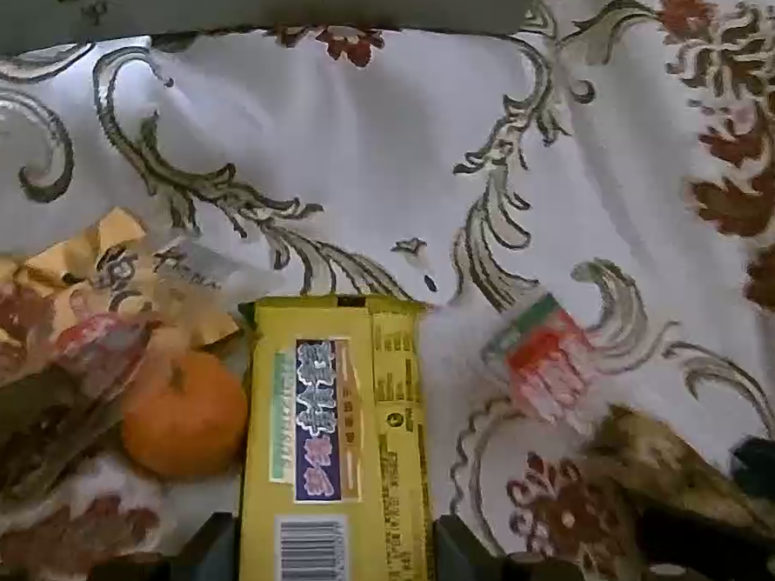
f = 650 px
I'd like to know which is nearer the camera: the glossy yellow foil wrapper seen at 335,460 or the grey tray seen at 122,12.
glossy yellow foil wrapper
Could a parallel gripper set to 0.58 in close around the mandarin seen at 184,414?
No
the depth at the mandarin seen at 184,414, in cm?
16.2
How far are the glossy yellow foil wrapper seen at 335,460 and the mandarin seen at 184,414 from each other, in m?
0.040
